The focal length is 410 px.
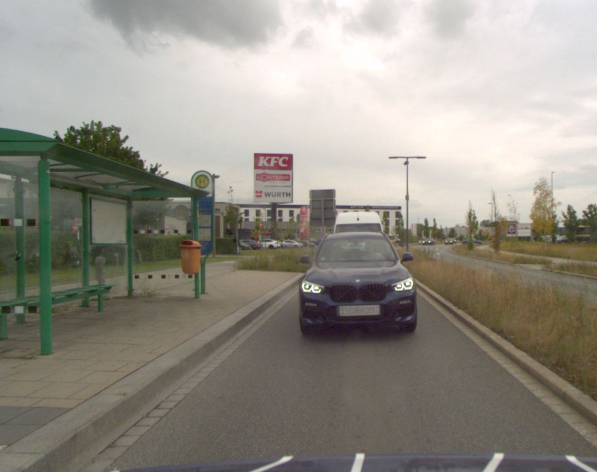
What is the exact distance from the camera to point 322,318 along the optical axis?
19.3 feet

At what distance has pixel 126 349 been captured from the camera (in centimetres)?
596

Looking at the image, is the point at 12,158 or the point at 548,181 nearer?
the point at 12,158

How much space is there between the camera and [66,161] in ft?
17.2

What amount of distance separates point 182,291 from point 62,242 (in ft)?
26.1

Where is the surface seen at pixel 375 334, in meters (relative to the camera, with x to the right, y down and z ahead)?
(1.40, 1.72, 6.97)

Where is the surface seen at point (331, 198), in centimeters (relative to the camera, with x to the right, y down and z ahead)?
(355, -355, 3919)

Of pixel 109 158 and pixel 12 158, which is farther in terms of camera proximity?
pixel 109 158

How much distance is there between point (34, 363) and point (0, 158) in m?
2.26

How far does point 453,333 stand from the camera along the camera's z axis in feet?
21.7

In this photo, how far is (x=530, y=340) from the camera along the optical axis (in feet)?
17.4

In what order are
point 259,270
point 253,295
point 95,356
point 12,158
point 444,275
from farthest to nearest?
1. point 259,270
2. point 444,275
3. point 253,295
4. point 95,356
5. point 12,158

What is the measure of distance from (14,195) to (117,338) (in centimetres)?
260

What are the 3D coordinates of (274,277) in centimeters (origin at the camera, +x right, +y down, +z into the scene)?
(-74, 159, 1568)

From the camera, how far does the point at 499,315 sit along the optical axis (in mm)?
6945

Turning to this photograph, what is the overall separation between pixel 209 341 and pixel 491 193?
1147 inches

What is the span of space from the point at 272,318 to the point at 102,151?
13.8 metres

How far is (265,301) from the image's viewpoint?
10110 millimetres

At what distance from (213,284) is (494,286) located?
8399mm

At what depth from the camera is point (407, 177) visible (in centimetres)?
2741

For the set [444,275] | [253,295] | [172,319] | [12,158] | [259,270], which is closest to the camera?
[12,158]

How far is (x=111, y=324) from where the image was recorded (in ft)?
24.7

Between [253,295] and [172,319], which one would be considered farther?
[253,295]
